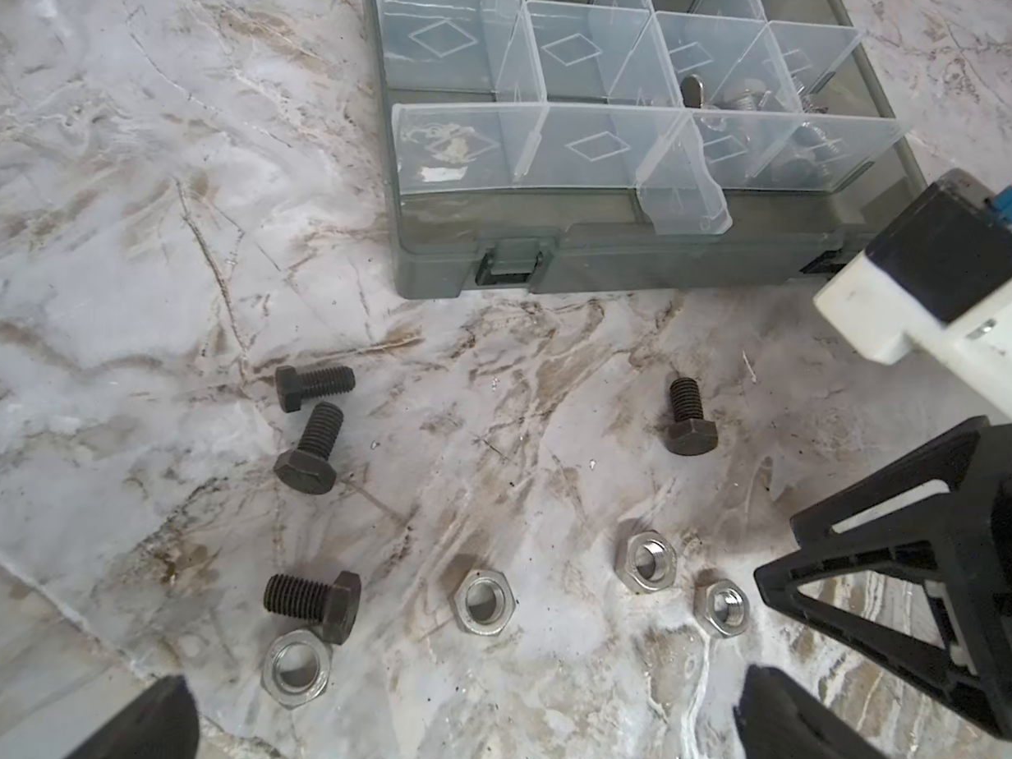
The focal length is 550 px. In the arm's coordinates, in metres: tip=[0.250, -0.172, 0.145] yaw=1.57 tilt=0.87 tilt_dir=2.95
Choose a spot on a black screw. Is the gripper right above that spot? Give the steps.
Black screw: pixel (297, 386)
Spot straight below the gripper: (395, 655)
Offset right in the image ≈ -0.047 m
Offset up in the image ≈ 0.097 m
Image right, in the arm's axes = (cos(yaw), sin(yaw)) = (cos(1.57), sin(1.57)) = (0.001, 1.000)
Image up, in the arm's axes = (-sin(yaw), cos(yaw)) = (-1.000, 0.001)
Move = offset right × image right + offset up × image up = -0.047 × (0.001, 1.000) + 0.097 × (-1.000, 0.001) = (-0.097, -0.047) m
New position = tip + move = (0.250, -0.172) + (-0.097, -0.047) = (0.153, -0.219) m
Distance to move = √((-0.097)² + (-0.047)²) = 0.108 m
Lined up (within 0.02 m)? 0.108 ≥ 0.02, so no
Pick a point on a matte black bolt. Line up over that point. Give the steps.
Matte black bolt: pixel (303, 599)
Spot straight below the gripper: (395, 655)
Offset right in the image ≈ -0.036 m
Offset up in the image ≈ 0.019 m
Image right, in the arm's axes = (cos(yaw), sin(yaw)) = (cos(1.57), sin(1.57)) = (0.001, 1.000)
Image up, in the arm's axes = (-sin(yaw), cos(yaw)) = (-1.000, 0.001)
Move = offset right × image right + offset up × image up = -0.036 × (0.001, 1.000) + 0.019 × (-1.000, 0.001) = (-0.019, -0.036) m
New position = tip + move = (0.250, -0.172) + (-0.019, -0.036) = (0.231, -0.208) m
Distance to move = √((-0.019)² + (-0.036)²) = 0.041 m
Lined up already (within 0.02 m)? 0.041 ≥ 0.02, so no
